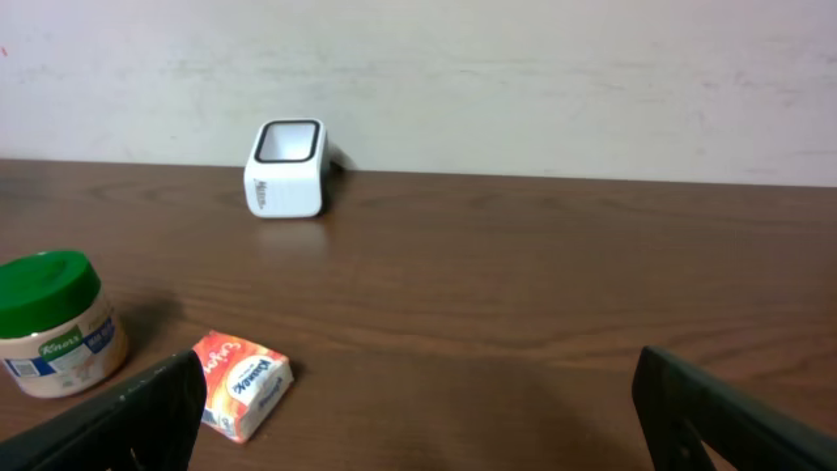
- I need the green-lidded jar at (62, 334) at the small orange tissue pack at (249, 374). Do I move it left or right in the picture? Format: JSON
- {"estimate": "right"}
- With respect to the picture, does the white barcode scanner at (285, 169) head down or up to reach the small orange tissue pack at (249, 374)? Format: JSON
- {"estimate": "down"}
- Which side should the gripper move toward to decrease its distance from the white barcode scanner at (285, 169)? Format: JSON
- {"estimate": "left"}
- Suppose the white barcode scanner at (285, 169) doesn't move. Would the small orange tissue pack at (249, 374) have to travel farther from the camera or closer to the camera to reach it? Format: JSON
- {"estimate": "farther"}
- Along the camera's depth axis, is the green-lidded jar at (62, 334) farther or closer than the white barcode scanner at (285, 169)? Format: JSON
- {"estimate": "closer"}
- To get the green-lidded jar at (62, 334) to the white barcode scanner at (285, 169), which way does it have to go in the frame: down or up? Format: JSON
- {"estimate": "up"}
